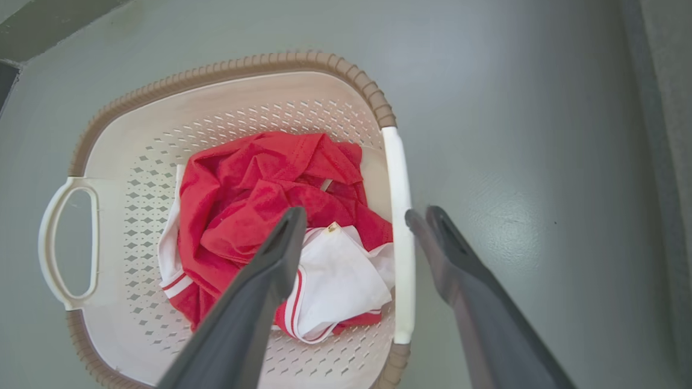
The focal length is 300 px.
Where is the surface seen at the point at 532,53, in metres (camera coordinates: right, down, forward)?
(0.206, -0.156, 0.313)

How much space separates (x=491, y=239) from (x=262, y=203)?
239 millimetres

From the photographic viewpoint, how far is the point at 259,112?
0.259 meters

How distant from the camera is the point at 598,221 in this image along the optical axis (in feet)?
0.900

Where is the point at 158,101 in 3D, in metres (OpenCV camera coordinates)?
(-0.157, -0.078, 0.245)

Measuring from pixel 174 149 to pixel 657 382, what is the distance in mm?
510

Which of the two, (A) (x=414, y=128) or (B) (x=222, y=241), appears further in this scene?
(A) (x=414, y=128)

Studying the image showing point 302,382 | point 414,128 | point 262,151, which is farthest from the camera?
point 414,128

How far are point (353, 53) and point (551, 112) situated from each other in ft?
0.758

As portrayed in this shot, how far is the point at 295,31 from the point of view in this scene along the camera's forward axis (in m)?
0.377

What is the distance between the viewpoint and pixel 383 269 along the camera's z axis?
272 millimetres

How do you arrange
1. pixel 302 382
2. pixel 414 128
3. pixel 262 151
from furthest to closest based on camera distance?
pixel 414 128
pixel 262 151
pixel 302 382

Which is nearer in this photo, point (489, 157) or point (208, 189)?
point (208, 189)

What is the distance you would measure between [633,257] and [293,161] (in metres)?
0.325

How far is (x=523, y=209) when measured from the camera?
11.96 inches

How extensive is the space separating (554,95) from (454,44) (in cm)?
12.3

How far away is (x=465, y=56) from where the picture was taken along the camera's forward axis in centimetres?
33.4

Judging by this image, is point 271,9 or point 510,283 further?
point 271,9

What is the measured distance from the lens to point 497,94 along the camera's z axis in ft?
1.058

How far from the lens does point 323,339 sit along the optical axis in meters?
0.264

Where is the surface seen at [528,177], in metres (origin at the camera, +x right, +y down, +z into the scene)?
(0.194, -0.017, 0.306)

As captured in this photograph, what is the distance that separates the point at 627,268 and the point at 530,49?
242 mm

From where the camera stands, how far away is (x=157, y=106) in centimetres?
24.9
